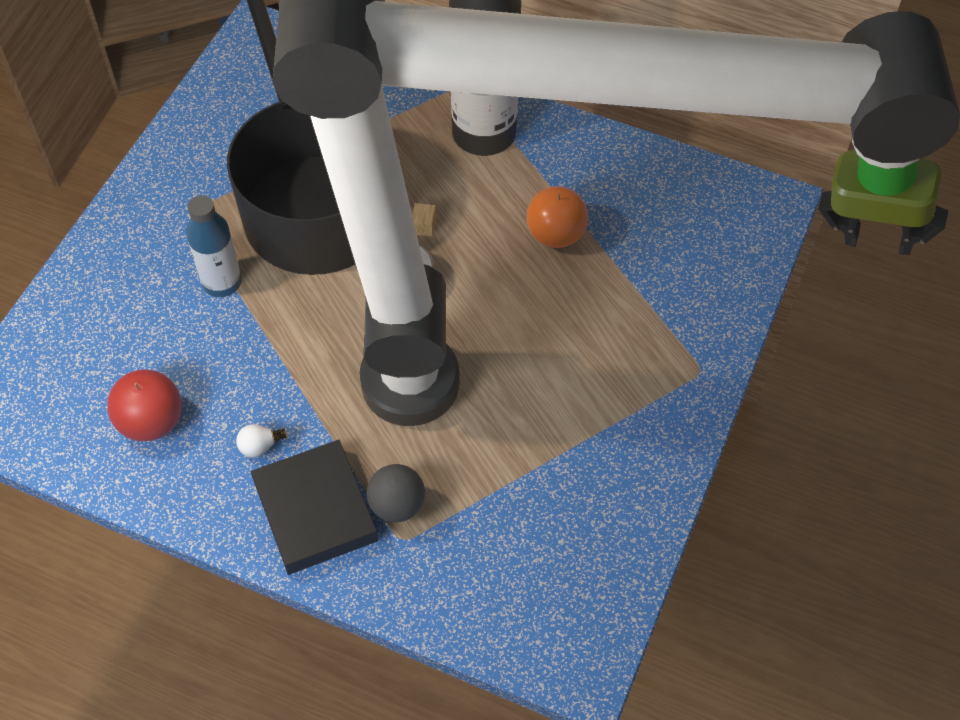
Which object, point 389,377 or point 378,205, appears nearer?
point 378,205

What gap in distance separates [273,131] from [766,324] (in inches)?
26.54

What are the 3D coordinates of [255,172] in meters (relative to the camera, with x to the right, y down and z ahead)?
(-0.294, -0.245, 1.759)

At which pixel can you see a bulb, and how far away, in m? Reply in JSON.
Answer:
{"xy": [258, 439], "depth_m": 1.542}

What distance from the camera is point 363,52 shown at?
108.4 centimetres

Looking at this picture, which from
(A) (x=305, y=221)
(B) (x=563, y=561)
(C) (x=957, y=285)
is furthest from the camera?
(C) (x=957, y=285)

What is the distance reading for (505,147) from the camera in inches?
71.27

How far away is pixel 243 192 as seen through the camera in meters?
1.738

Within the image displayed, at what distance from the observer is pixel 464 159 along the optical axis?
5.923 ft

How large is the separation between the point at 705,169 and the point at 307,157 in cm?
53.3

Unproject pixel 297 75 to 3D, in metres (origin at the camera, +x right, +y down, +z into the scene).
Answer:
(-0.149, -0.233, 1.100)

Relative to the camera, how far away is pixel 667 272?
1709mm

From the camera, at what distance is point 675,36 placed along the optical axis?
1.140m

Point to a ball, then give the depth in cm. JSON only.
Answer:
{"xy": [395, 493], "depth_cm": 147.6}

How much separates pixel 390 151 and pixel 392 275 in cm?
17.1

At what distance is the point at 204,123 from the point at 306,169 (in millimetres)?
168

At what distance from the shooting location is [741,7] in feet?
5.680

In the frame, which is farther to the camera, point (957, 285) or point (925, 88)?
point (957, 285)

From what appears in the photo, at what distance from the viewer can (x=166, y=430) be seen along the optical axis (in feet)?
5.079
